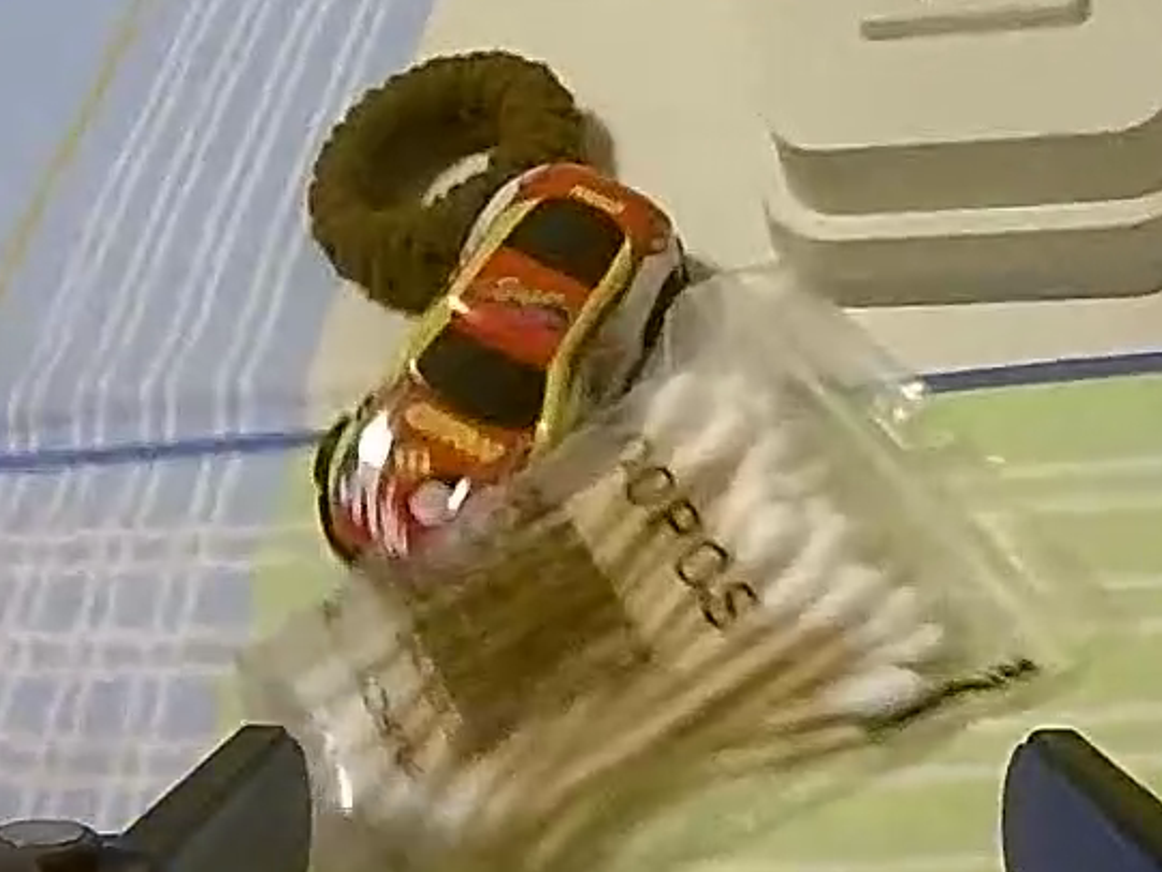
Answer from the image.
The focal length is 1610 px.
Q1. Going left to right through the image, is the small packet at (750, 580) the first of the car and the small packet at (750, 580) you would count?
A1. No

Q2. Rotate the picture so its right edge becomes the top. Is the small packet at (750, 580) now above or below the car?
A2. Above

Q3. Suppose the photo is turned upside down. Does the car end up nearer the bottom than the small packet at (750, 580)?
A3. Yes

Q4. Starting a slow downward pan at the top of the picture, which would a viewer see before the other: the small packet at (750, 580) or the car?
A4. The car

